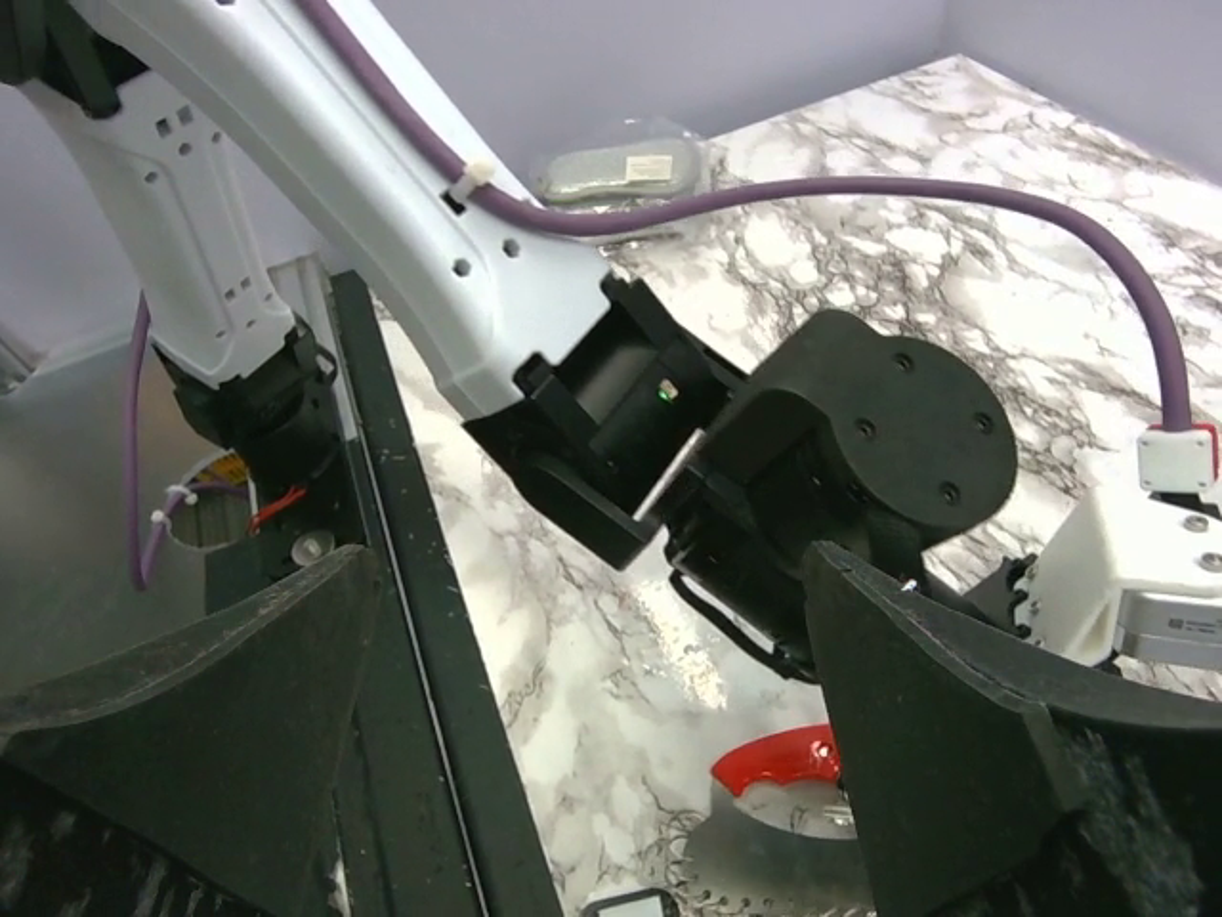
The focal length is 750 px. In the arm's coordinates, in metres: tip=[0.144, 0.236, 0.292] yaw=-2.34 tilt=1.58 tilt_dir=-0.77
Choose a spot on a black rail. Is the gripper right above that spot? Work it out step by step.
Black rail: pixel (411, 648)
Spot straight below the gripper: (677, 881)
Gap right in the picture: about -0.157 m
Gap up in the picture: about 0.135 m
Picture right, in the arm's axes = (cos(yaw), sin(yaw)) = (cos(-2.34), sin(-2.34)) = (-0.696, -0.718)
Picture up, in the arm's axes = (-sin(yaw), cos(yaw)) = (0.718, -0.696)
Move = gap right * picture right + gap up * picture up = -0.157 * (-0.696, -0.718) + 0.135 * (0.718, -0.696) = (0.206, 0.019) m
Goal = tip + move = (0.144, 0.236) + (0.206, 0.019) = (0.350, 0.255) m
Distance to move = sqrt(0.206^2 + 0.019^2) = 0.207 m
Lined up (within 0.02 m)? 0.207 >= 0.02, so no
